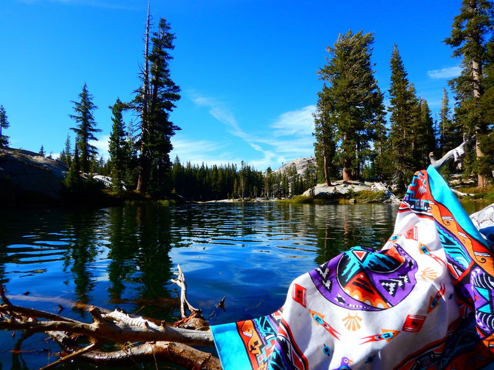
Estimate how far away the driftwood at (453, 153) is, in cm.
180.5
